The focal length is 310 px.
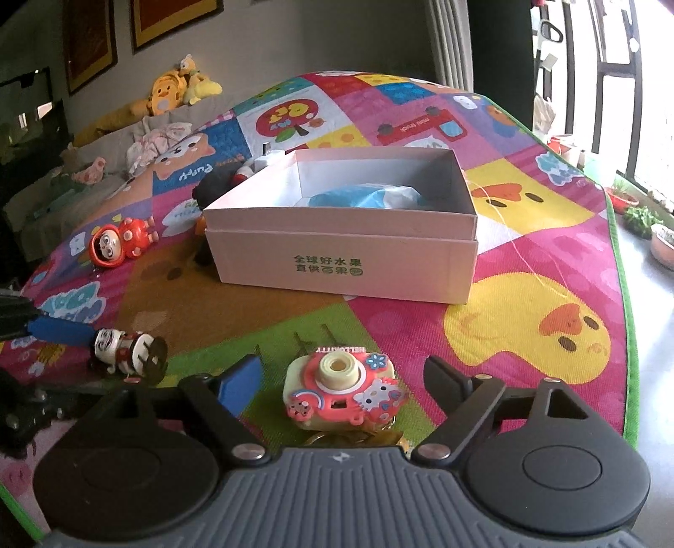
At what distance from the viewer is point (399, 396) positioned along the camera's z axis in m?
0.141

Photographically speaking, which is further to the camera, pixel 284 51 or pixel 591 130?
pixel 591 130

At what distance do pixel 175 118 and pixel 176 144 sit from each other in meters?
1.005

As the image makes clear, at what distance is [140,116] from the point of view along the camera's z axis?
1.317 m

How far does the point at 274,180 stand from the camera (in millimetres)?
323

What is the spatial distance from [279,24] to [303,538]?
1683 millimetres

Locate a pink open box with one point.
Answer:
(337, 261)

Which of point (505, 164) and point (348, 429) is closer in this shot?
point (348, 429)

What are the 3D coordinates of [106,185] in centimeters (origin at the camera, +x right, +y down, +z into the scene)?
(-118.4, -52.7, 119.4)

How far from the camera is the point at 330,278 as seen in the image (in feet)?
0.738

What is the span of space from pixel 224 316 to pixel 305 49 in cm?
144.7

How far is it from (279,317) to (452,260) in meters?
0.123

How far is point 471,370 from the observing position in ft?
0.550

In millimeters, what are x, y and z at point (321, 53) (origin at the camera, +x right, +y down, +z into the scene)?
(-93, -1072, 1134)

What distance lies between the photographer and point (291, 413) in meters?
0.139

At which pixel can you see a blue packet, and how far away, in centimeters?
(362, 196), 26.4 centimeters

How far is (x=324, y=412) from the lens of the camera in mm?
137

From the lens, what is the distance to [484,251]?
0.261 metres

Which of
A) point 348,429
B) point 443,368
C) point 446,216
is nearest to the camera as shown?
point 443,368

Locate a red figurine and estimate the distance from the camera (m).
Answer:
(122, 243), 0.301 m
